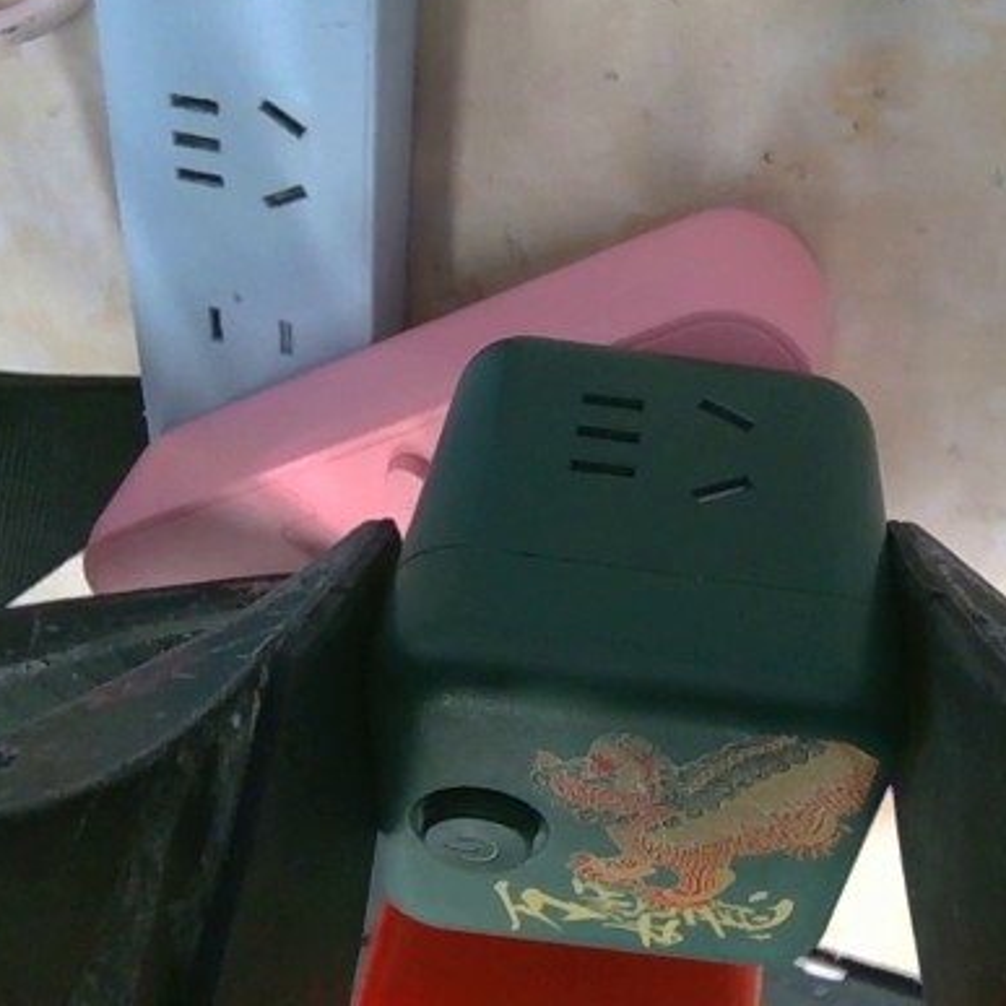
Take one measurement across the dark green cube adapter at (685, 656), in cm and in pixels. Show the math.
Real size: about 5.2 cm
Edge pixels: (387, 622), (893, 681)
Size in pixels = sqrt((893 - 387)^2 + (681 - 622)^2) = 509 px
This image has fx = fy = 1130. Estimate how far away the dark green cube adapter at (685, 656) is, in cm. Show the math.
Depth = focal length * real size / size in pixels = 1130 * 5.2 / 509 = 11.5 cm
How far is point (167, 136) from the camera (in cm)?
18.0
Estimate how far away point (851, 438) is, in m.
0.14
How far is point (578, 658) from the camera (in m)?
0.11
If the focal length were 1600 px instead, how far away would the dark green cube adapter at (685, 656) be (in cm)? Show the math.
Depth = focal length * real size / size in pixels = 1600 * 5.2 / 509 = 16.3 cm
